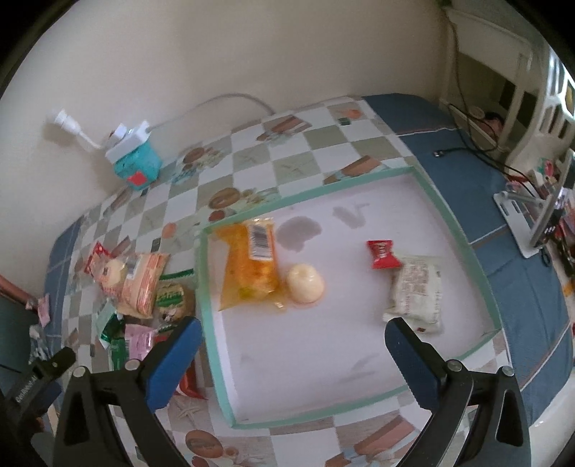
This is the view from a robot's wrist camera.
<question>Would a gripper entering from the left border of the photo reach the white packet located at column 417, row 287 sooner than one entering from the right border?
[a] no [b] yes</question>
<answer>a</answer>
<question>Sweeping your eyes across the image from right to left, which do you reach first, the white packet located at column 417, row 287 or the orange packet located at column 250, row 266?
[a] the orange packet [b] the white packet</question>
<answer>b</answer>
